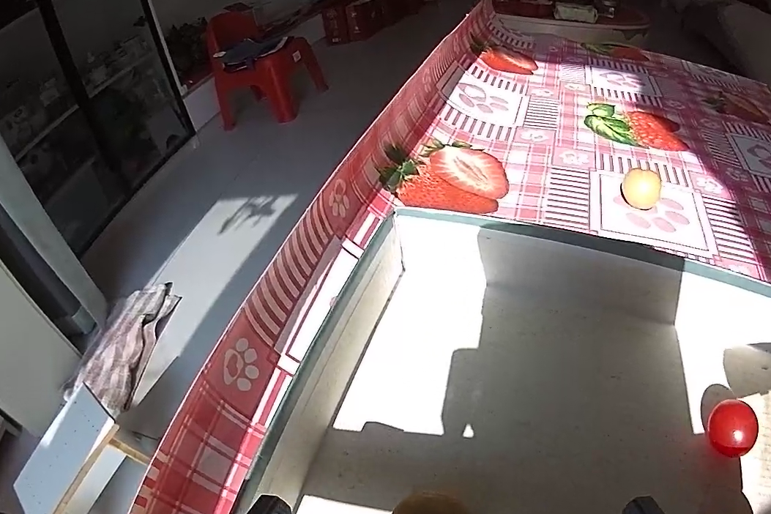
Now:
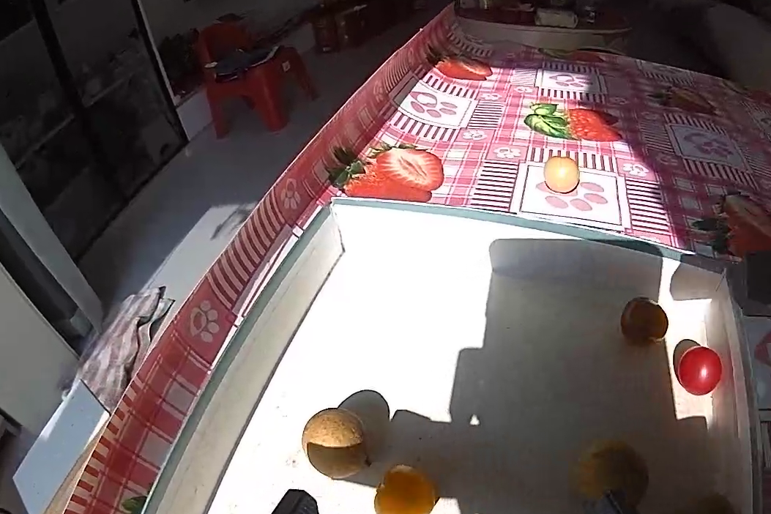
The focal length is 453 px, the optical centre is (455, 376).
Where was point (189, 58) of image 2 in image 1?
[197, 47]
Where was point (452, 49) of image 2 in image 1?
[492, 39]
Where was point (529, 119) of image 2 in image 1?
[588, 121]
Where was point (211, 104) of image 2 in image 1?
[219, 94]
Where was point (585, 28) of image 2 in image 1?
[605, 23]
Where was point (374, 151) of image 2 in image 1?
[426, 149]
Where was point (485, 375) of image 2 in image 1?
[594, 437]
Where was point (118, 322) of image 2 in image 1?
[122, 319]
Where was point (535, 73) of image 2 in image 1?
[583, 70]
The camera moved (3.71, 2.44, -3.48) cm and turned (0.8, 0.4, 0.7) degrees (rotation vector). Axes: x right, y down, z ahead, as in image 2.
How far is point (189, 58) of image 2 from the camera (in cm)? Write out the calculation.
Same point in image 1: (197, 47)
Lens distortion: too large to triangulate
Estimated depth ≈ 138.9 cm
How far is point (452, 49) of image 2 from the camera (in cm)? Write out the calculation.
Same point in image 1: (492, 39)
Lens distortion: too large to triangulate
Estimated depth ≈ 43.2 cm
